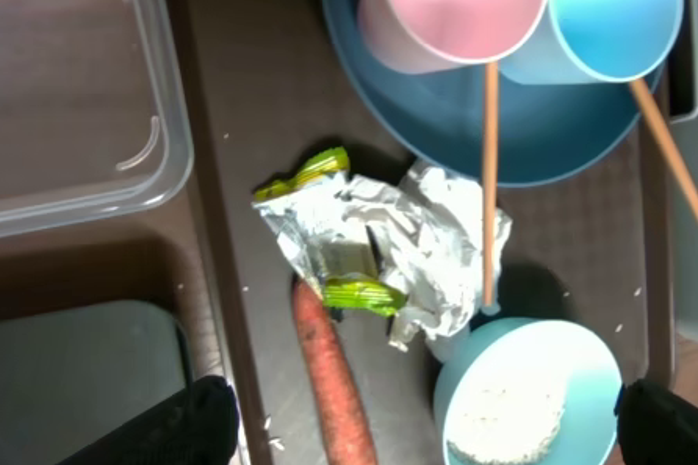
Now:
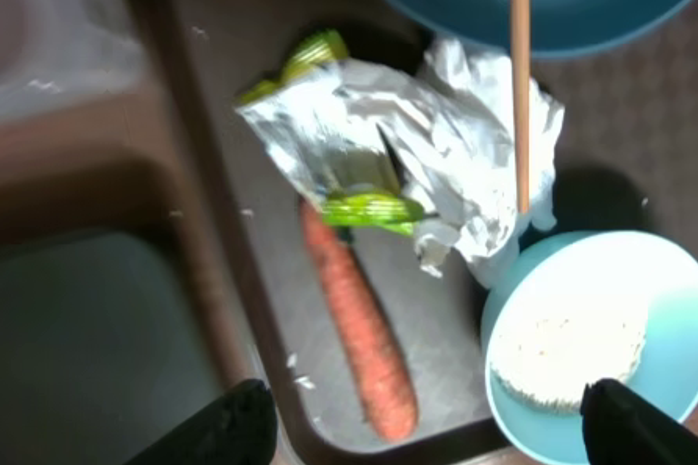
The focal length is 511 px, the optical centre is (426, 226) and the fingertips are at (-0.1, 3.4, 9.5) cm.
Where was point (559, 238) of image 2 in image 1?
[503, 323]
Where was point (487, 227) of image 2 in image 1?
[450, 312]
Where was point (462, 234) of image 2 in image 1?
[439, 319]
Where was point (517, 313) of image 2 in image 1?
[465, 385]
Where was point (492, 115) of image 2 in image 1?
[459, 224]
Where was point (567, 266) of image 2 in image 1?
[513, 347]
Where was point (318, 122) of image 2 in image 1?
[316, 218]
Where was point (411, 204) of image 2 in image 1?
[393, 291]
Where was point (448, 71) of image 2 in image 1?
[429, 188]
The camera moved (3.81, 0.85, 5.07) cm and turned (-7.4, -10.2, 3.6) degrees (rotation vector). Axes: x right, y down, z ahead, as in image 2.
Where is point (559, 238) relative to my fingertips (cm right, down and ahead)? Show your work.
In image 1: (503, 323)
Lens distortion: small
Without the rotation = (503, 323) rotated by (7.4, 10.2, -3.6) degrees = (602, 251)
Shift in x = 602 - 559 = 43 px
Pixels from centre = 602 - 426 = 176 px
Depth = (focal length * move right - pixels from centre * move ahead) / shift = (511 * 3.81 - 176 * 5.07) / 43 = (1946.91 - 892.32) / 43 = 1054.59 / 43 = 24.5 cm
Right of the camera = (x - centre x) * depth / focal length = (559 - 426) * 24.5 / 511 = 6.4 cm
Down from the camera = (y - centre y) * depth / focal length = (238 - 226) * 24.5 / 511 = 0.6 cm
From the fingertips = (right, down, depth) - fingertips = (6.4, 0.6, 24.5) - (-0.1, 3.4, 9.5) = (6.5, -2.8, 15.0) cm
If I closed now, would that point be between the fingertips? no
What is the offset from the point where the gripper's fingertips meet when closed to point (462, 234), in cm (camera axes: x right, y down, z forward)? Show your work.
In image 1: (439, 319)
Lens distortion: small
Without the rotation = (439, 319) rotated by (7.4, 10.2, -3.6) degrees = (534, 249)
Shift in x = 534 - 462 = 72 px
Pixels from centre = 534 - 426 = 108 px
Depth = (focal length * move right - pixels from centre * move ahead) / shift = (511 * 3.81 - 108 * 5.07) / 72 = (1946.91 - 547.56) / 72 = 1399.35 / 72 = 19.4 cm
Right of the camera = (x - centre x) * depth / focal length = (462 - 426) * 19.4 / 511 = 1.4 cm
Down from the camera = (y - centre y) * depth / focal length = (234 - 226) * 19.4 / 511 = 0.3 cm
From the fingertips = (right, down, depth) - fingertips = (1.4, 0.3, 19.4) - (-0.1, 3.4, 9.5) = (1.5, -3.1, 9.9) cm
If I closed now, would that point be between the fingertips? no
